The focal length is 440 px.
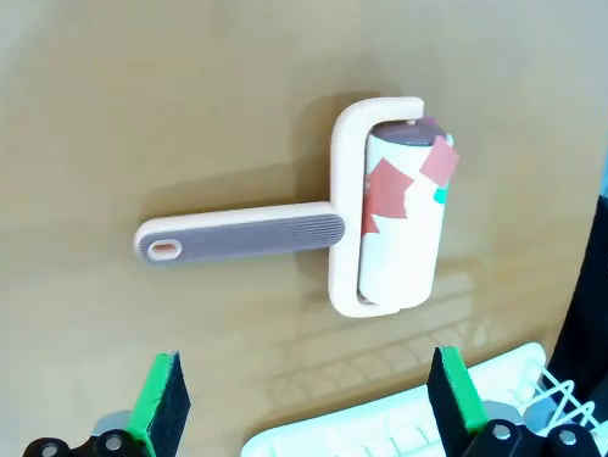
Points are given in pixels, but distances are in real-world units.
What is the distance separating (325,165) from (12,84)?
0.173 m

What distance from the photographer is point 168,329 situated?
0.268 m

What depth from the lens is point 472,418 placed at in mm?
101

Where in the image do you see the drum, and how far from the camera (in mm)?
[402,221], 226 mm

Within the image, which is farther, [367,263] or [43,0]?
[367,263]

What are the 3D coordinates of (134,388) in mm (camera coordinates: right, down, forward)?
(-120, 112, 283)

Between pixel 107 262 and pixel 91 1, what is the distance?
141 mm

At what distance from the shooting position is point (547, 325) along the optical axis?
1.301 ft

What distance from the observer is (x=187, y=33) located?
0.625ft

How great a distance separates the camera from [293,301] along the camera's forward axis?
28.6cm

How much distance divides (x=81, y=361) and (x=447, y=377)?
24.0cm

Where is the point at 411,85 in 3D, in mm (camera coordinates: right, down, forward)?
(61, -81, 238)

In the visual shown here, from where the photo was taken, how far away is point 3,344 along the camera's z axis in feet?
0.772

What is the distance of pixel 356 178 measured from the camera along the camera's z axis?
0.226 meters

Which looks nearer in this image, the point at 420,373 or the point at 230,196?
the point at 230,196

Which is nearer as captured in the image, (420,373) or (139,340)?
(139,340)

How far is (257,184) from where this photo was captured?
23.9cm

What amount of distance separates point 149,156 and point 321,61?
0.100 meters
